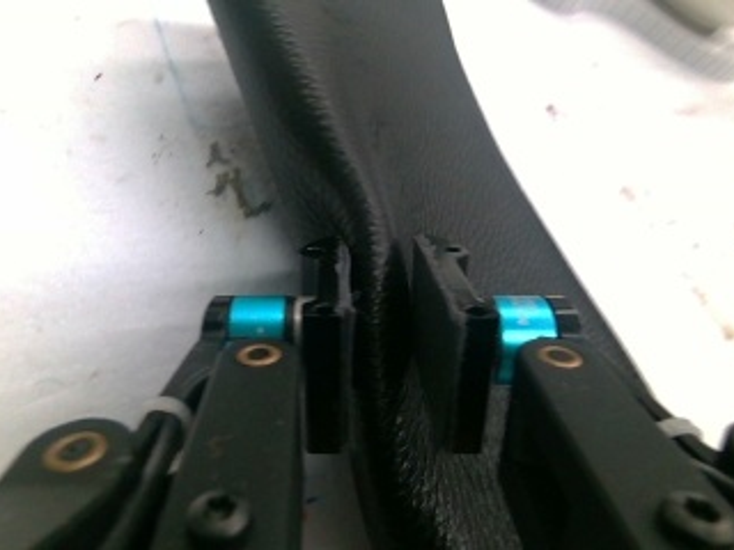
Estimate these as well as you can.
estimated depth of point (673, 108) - 0.304 m
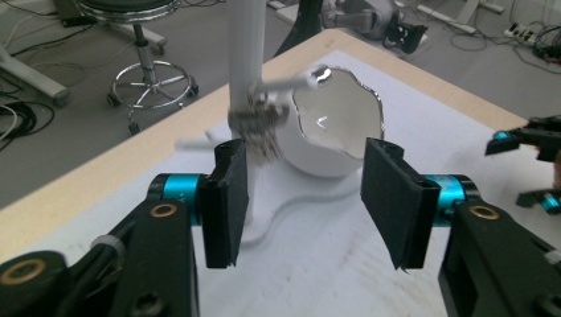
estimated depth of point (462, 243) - 0.067 m
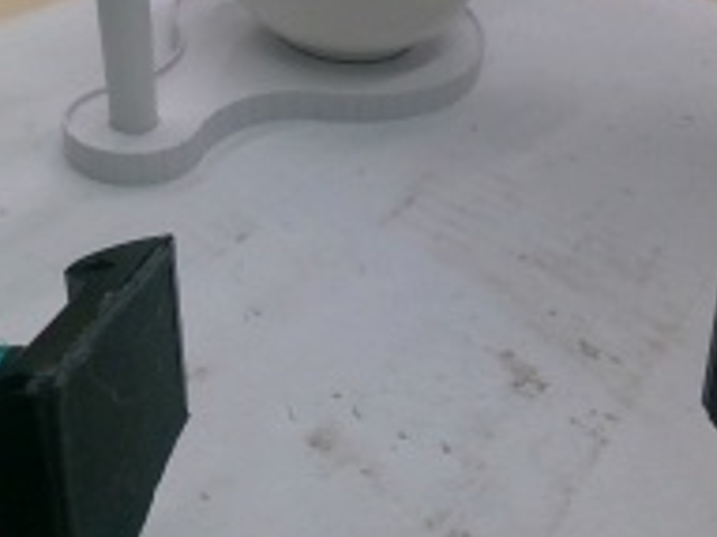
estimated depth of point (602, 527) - 0.239 m
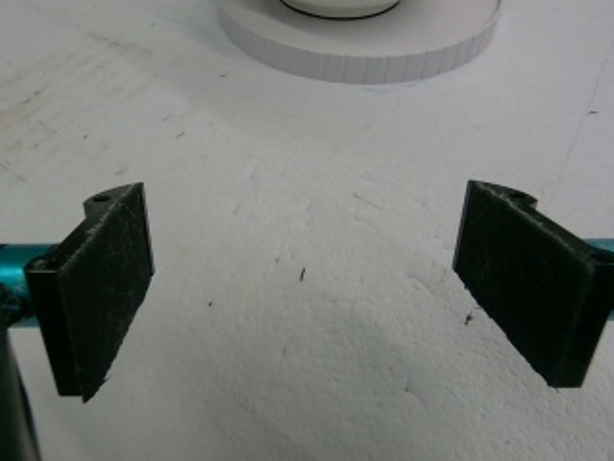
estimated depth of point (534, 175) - 0.179 m
